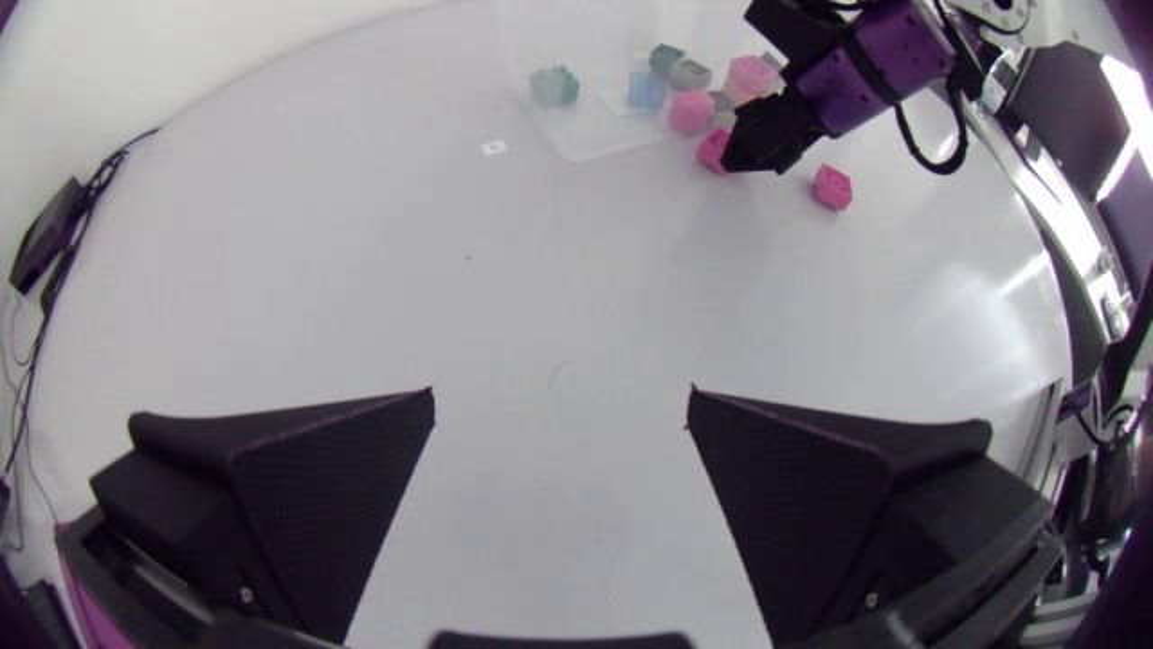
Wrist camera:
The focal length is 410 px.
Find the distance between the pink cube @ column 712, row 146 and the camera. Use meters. Roughly 0.294m.
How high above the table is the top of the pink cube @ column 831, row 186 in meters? Roughly 0.021m.
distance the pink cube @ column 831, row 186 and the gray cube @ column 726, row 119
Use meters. Roughly 0.110m.
